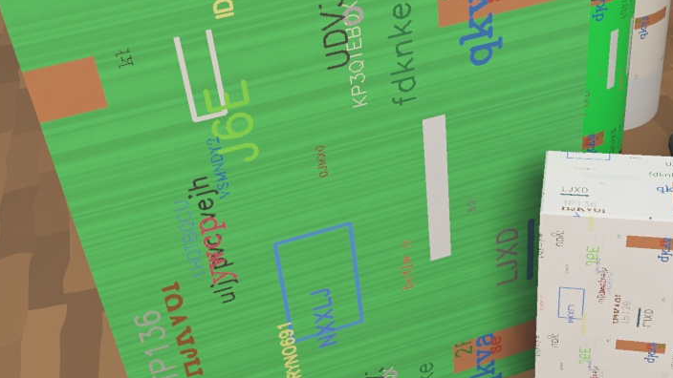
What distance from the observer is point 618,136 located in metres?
0.548

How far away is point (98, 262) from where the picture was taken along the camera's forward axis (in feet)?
1.192

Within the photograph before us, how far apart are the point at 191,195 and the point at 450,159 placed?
0.353 ft

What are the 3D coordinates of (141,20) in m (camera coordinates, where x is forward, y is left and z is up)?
(0.314, 0.065, 0.056)

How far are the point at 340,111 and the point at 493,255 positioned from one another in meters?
0.115

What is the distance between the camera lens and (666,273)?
1.069ft

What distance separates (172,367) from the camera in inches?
15.97

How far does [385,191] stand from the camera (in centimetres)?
38.7

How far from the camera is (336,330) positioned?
423 millimetres

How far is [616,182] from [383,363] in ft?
0.529

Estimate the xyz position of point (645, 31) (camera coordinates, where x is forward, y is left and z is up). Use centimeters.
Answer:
(60.0, -20.0, 10.2)

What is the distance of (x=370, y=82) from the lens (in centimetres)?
35.5

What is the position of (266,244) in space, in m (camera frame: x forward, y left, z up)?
(0.383, 0.029, -0.023)

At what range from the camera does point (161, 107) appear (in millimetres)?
334

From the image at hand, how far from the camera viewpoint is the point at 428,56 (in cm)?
35.6

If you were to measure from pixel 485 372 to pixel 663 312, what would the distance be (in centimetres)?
14.9
